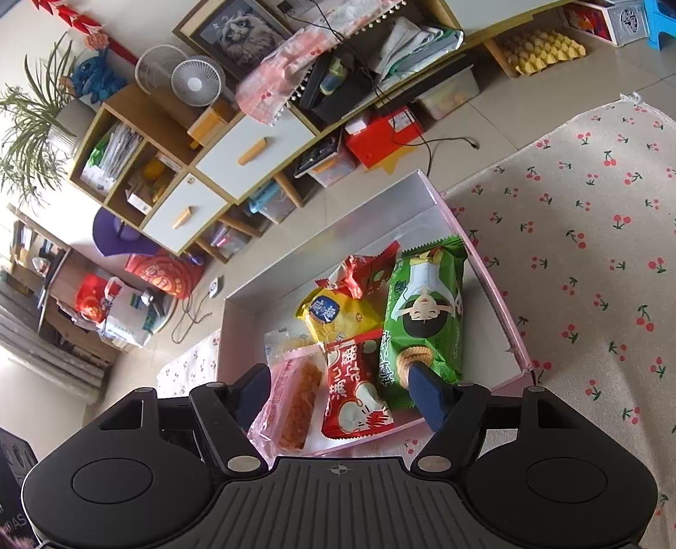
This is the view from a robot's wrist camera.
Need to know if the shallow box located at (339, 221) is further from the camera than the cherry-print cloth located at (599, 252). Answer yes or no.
yes
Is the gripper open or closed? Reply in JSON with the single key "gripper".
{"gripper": "open"}
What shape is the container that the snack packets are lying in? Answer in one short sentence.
It is a rectangular box with an open top.
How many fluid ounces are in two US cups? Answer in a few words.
16 fluid ounces
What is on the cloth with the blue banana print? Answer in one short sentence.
The cloth is printed with red cherries rather than blue bananas, and an open box of snacks is on it.
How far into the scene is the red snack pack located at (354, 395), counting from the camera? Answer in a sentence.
The red snack pack located at (354, 395) has a depth from the camera of 19.7 centimetres.
